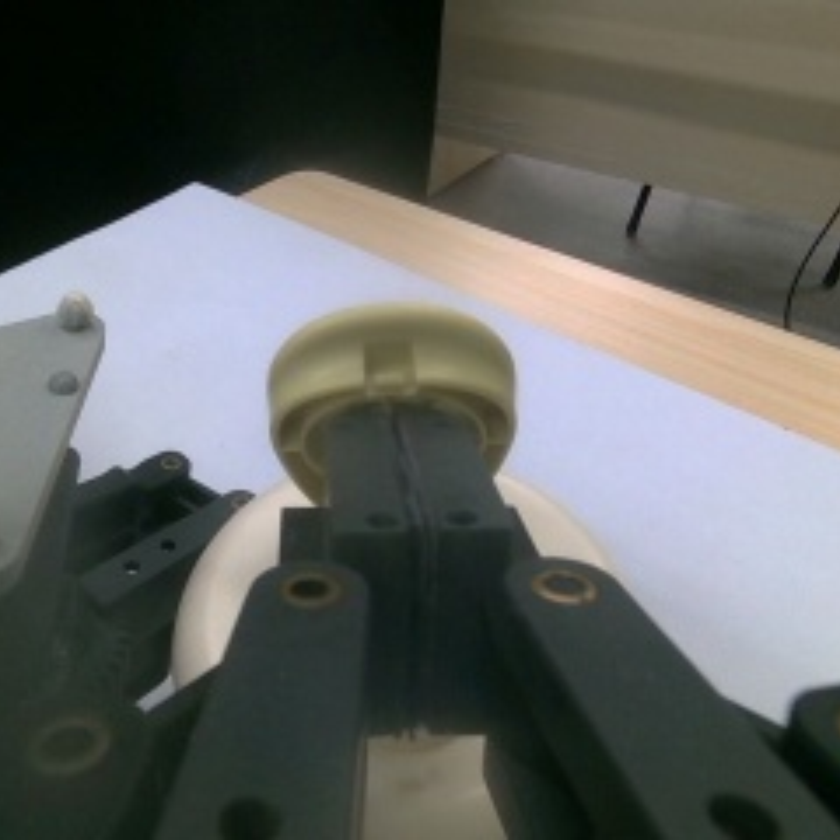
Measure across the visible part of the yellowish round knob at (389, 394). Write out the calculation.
True span: about 3.5 cm
Endpoints: (270, 414), (512, 374)
Span in pixels = sqrt((512 - 270)^2 + (414 - 374)^2) = 245 px
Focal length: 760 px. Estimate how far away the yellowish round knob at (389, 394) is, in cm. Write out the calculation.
Depth = focal length * true span / span in pixels = 760 * 3.5 / 245 = 10.9 cm
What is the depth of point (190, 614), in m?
0.116
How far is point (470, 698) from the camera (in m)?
0.079
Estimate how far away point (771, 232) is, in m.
1.631
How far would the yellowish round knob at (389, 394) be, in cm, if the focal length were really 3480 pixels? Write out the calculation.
Depth = focal length * true span / span in pixels = 3480 * 3.5 / 245 = 49.7 cm
